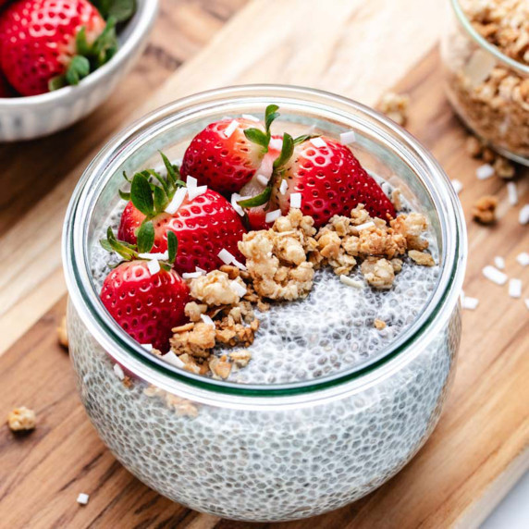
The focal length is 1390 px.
Prompt: Work out how far the strawberry near (321, 182) is from pixel (118, 441). (in cm)
Response: 8.0

Prompt: distance camera the strawberry near (321, 182)
(in cm)
Response: 33.9

Prompt: Give me the depth of pixel (317, 330). (in cm)
Response: 32.1

Prompt: In this picture, how far from the camera is the glass jar near (277, 418)? (in cm)
Response: 31.3

Prompt: I want to know how far pixel (366, 294) is from the glass jar near (277, 418). (in cm)
Response: 3.9

Prompt: what's the real distance pixel (319, 213) to pixel (317, 330)
(in cm)
Response: 3.4

Prompt: Estimate the distance from the camera to pixel (366, 294). (in cm)
Response: 33.0

